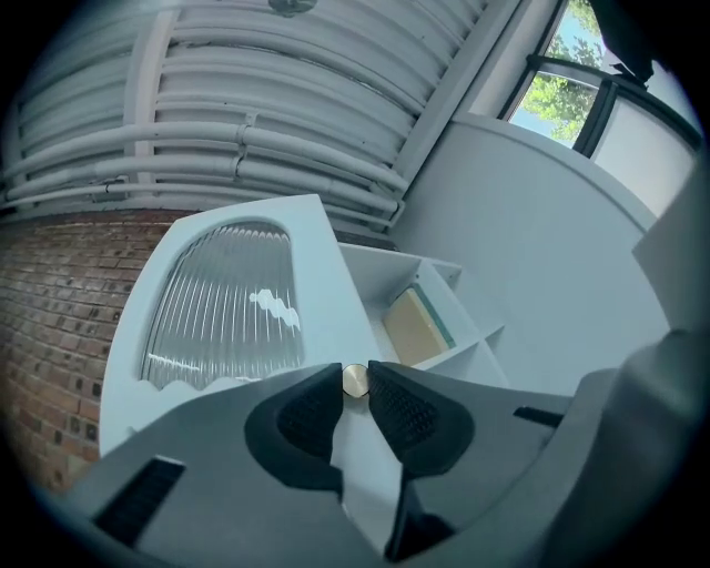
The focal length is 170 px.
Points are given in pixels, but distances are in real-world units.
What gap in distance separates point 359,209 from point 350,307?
44.86 inches

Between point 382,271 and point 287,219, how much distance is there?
1.358 ft

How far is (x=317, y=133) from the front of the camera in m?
0.954

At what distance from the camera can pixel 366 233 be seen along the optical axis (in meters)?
1.369

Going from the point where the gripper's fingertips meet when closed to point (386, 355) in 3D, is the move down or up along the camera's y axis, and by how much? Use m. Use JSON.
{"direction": "down", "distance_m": 0.203}

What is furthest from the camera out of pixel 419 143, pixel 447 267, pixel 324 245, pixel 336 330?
pixel 419 143

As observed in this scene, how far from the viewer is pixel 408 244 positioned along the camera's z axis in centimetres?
129.0

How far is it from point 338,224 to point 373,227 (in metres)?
0.337

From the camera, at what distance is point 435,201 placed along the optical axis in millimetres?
1078

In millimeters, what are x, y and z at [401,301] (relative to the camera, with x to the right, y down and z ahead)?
(159, 72, 556)

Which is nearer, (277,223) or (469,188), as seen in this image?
(277,223)

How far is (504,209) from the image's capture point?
685 mm

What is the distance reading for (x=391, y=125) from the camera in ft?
3.373

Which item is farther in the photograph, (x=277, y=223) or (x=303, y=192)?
(x=303, y=192)

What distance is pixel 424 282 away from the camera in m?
0.571

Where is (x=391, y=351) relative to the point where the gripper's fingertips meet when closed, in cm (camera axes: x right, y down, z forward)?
(12.0, 19.4, 44.0)

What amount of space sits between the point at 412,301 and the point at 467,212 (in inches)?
31.16

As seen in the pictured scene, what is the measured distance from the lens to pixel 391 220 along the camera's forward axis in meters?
1.234

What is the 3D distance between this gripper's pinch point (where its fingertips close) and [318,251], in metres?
0.117

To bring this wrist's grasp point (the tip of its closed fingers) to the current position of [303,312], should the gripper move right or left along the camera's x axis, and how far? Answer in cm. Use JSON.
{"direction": "left", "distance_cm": 5.2}

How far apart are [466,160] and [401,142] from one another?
594 mm

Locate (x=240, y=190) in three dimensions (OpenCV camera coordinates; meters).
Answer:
(-0.647, -0.512, 0.774)

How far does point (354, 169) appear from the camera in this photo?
84.1 centimetres

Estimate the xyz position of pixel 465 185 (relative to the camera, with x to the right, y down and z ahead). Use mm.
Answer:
(712, -607, 874)

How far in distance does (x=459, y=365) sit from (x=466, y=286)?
1.350 feet

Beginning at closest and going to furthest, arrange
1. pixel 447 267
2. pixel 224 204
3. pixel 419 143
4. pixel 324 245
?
pixel 324 245, pixel 447 267, pixel 224 204, pixel 419 143

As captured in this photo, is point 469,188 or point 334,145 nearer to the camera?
point 469,188
